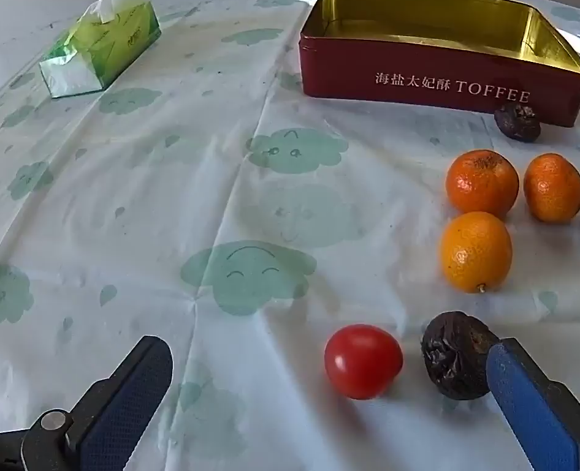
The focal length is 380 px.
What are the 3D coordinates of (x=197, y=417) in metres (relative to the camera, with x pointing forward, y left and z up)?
(0.149, 0.042, -0.079)

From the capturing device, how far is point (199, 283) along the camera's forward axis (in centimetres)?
19.0

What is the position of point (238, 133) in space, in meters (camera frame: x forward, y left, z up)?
(0.264, 0.038, 0.073)

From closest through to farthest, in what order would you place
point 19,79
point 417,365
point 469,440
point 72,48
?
1. point 469,440
2. point 417,365
3. point 72,48
4. point 19,79

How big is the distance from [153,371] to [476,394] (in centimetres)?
11.5

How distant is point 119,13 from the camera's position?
0.340 meters

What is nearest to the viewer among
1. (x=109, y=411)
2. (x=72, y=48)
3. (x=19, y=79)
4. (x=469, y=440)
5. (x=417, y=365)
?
(x=109, y=411)

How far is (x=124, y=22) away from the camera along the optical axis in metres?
0.348

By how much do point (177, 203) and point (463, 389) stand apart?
188mm

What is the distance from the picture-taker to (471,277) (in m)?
0.152

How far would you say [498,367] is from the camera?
0.094m

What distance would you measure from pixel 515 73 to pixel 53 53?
450 mm

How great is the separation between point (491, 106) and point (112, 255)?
28.3cm

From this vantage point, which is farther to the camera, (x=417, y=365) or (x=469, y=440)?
(x=417, y=365)

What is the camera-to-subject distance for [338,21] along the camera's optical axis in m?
0.369

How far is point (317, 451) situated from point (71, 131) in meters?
0.333

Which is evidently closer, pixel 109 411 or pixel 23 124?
pixel 109 411

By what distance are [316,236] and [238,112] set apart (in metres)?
0.136

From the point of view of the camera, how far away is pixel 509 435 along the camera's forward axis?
123 mm

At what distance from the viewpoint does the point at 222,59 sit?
0.346 metres

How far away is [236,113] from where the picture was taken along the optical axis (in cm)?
27.9

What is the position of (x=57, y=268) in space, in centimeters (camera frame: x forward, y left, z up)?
(20.8, 15.0, -2.1)
